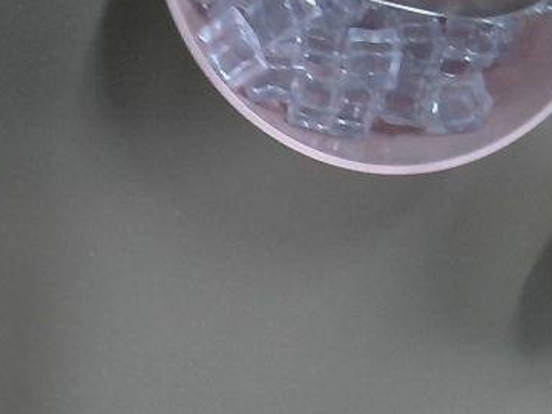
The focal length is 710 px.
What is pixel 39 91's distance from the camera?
357 mm

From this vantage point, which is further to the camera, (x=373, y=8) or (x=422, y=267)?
(x=422, y=267)

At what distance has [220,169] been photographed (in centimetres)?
37.9

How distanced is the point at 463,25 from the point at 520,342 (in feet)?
0.639

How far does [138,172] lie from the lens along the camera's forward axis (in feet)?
1.215

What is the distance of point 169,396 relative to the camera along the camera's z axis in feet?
1.258

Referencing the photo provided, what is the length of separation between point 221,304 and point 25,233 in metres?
0.110

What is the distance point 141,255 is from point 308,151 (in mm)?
125

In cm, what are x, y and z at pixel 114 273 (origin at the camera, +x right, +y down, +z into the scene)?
(-8.6, 3.5, 37.2)

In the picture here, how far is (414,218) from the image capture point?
40.4 centimetres

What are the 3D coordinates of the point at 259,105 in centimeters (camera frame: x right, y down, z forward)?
(-0.7, -4.6, 32.4)

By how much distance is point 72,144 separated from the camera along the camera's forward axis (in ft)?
1.190

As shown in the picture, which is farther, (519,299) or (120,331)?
(519,299)

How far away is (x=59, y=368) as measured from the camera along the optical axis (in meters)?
0.370

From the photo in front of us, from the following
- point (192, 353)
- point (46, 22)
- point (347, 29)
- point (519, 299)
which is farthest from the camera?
point (519, 299)

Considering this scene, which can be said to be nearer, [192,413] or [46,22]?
[46,22]

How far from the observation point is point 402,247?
404 millimetres

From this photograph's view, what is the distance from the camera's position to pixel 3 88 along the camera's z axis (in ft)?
1.160

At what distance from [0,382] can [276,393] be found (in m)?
0.150

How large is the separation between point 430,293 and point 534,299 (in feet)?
0.217

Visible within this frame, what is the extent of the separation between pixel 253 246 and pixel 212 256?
0.92 inches

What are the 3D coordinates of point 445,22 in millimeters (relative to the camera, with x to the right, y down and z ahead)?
(79, -86, 339)

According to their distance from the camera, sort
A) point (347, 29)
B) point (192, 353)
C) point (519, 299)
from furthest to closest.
1. point (519, 299)
2. point (192, 353)
3. point (347, 29)
